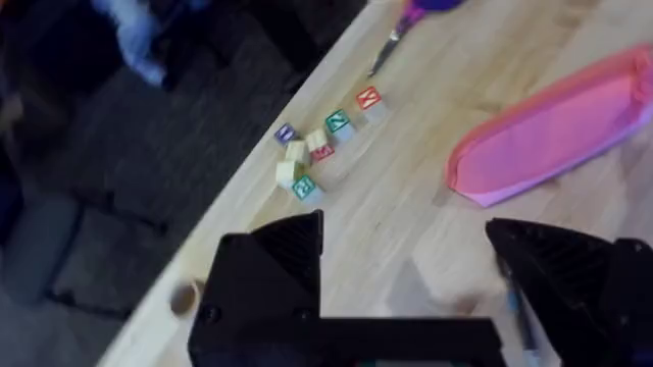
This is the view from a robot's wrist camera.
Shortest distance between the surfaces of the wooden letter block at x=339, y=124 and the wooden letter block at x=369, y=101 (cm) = 2.0
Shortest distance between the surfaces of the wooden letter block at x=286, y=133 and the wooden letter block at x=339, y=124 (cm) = 5.2
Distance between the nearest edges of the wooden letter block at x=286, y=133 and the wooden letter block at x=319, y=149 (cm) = 2.6
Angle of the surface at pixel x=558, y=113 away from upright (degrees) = 44
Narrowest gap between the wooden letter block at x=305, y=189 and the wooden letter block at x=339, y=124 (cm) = 7.0
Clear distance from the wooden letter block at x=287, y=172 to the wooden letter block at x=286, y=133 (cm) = 2.9
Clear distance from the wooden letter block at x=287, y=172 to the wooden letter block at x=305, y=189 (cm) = 1.0
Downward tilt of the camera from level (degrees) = 57
